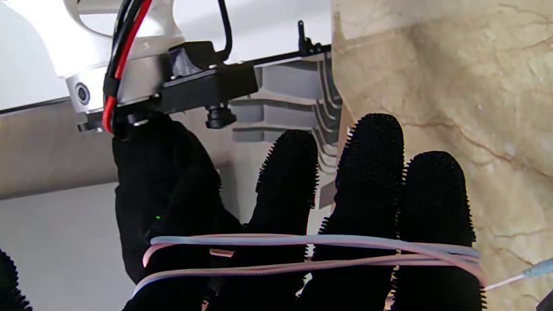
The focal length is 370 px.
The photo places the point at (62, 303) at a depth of 59.6 centimeters.
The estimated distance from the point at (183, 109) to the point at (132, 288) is 52.9 centimeters.
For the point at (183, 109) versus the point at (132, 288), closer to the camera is the point at (183, 109).
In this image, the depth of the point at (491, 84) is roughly 33.7 centimeters.
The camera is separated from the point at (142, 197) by 20.6 centimeters.
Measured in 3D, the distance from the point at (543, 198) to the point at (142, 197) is 29.5 centimeters.
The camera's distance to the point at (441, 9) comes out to 38.4 centimeters.
